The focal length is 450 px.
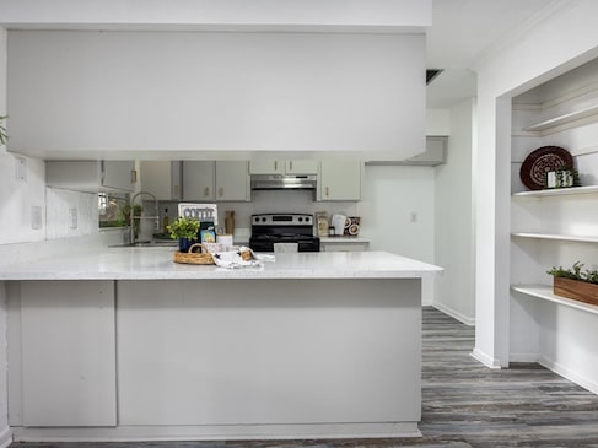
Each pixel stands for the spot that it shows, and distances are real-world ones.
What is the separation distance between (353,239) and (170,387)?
3.06 metres

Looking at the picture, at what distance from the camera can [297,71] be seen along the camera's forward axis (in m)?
2.45

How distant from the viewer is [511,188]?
3513 mm

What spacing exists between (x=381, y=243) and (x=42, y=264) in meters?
4.13

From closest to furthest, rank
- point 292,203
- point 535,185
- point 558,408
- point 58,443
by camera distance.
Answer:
point 58,443, point 558,408, point 535,185, point 292,203

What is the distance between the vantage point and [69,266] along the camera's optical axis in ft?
7.23

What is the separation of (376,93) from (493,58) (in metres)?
1.59

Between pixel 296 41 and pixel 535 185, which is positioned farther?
pixel 535 185

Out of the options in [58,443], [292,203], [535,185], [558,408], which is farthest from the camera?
[292,203]

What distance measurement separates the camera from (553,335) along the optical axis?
11.3 feet

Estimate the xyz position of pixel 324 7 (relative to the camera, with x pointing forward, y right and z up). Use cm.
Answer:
(233, 14, 115)

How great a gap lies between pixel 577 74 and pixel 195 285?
9.81ft

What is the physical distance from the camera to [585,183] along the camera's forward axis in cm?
307

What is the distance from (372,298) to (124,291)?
1.28 meters

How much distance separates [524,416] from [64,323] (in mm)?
2617

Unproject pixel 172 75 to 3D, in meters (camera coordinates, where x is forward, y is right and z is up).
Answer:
(2.42, -0.69, 0.81)

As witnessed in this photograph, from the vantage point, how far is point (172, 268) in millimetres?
2223

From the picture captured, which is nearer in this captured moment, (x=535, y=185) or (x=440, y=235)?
(x=535, y=185)

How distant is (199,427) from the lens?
2347mm

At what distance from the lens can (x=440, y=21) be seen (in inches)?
115

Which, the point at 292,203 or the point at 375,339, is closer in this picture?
the point at 375,339

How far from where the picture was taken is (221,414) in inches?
92.1

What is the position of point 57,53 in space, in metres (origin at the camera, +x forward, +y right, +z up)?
(2.41, -1.31, 0.93)
